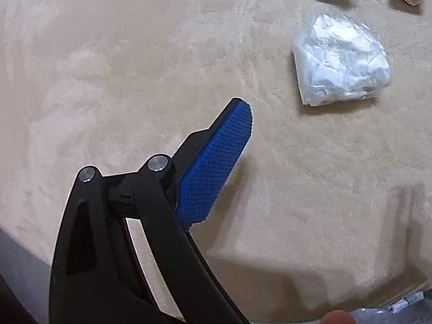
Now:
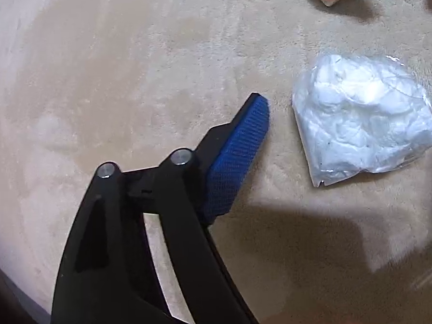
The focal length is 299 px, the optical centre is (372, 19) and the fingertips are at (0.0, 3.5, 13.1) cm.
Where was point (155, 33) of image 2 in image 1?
out of view
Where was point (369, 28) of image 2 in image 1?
[347, 13]
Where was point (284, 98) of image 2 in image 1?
[285, 51]
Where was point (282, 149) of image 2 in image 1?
[280, 84]
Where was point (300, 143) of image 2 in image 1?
[294, 78]
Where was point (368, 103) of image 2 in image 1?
[345, 40]
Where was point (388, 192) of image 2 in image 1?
[354, 123]
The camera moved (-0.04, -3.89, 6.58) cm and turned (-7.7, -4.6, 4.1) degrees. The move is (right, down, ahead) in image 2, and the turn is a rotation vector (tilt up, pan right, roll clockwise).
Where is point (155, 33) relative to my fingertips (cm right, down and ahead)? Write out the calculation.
Match in image 1: out of view, so can't triangulate
Estimated depth ≈ 13.1 cm
Right of the camera ≈ -11.8 cm
Down from the camera ≈ 0.8 cm
From the fingertips = (right, down, depth) - fingertips = (-11.8, 0.8, 13.1) - (0.0, 3.5, 13.1) = (-11.8, -2.7, 0.0) cm
Would closing now pinch that exact spot? no
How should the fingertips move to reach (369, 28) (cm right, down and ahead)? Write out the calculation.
Match in image 1: (347, 13)
Lens distortion: small
Corrected for the turn = (347, 13) rotated by (7.7, 4.6, -4.1) degrees = (369, -26)
Parallax in y = -26 - 28 = -54 px
Pixels from centre = -26 - 19 = -45 px
Depth = (focal length · move down - pixels from centre · move ahead) / parallax = (299 · (-3.89) - (-45) · 6.58) / (-54) = (-1163.11 - (-296.1)) / (-54) = -867.01 / (-54) = 16.1 cm
Right of the camera = (x - centre x) · depth / focal length = (369 - 372) · 16.1 / 299 = -0.2 cm
Down from the camera = (y - centre y) · depth / focal length = (28 - 19) · 16.1 / 299 = 0.5 cm
From the fingertips = (right, down, depth) - fingertips = (-0.2, 0.5, 16.1) - (0.0, 3.5, 13.1) = (-0.2, -3.0, 3.0) cm
Would closing now pinch that exact spot? no
